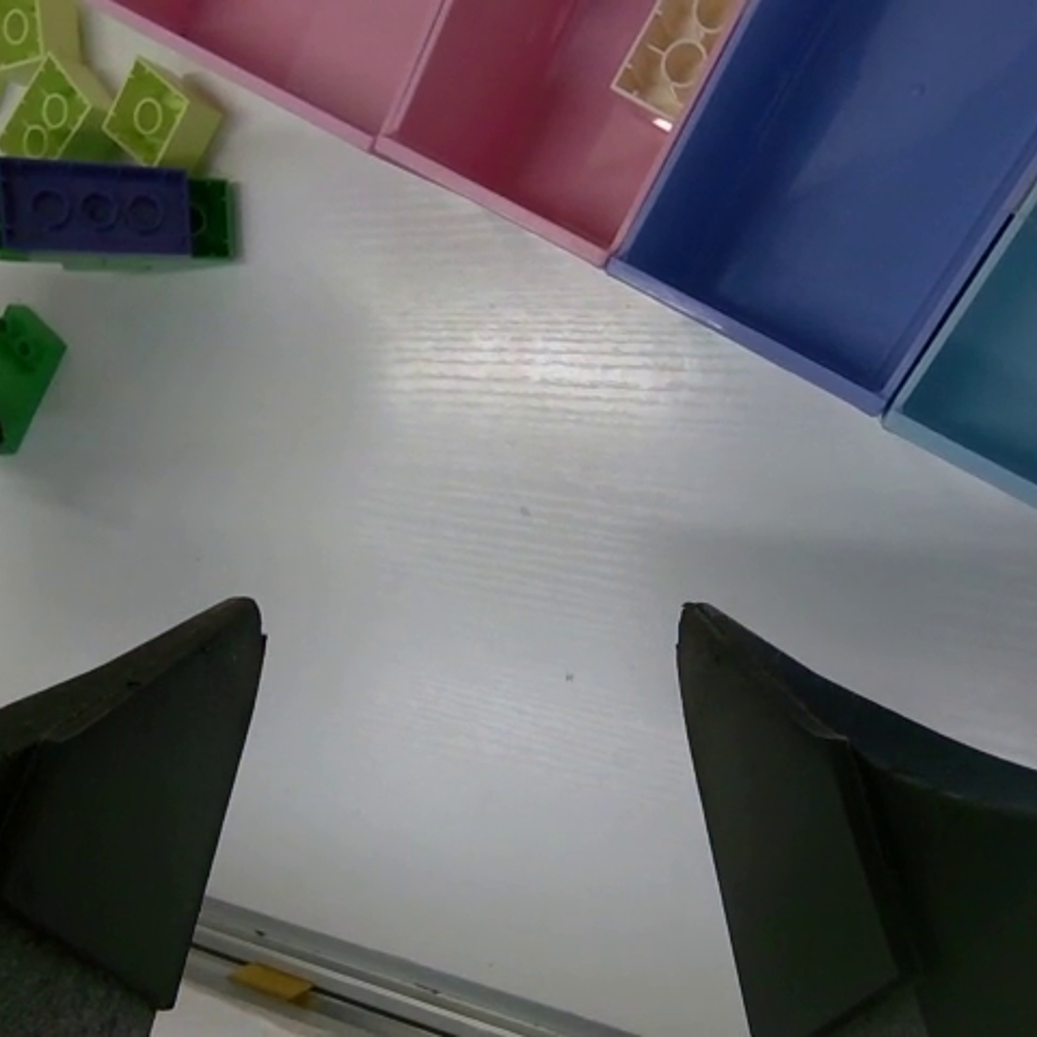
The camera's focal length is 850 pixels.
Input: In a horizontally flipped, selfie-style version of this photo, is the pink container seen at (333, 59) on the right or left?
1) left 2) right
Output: 2
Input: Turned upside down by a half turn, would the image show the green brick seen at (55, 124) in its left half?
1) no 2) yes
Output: 1
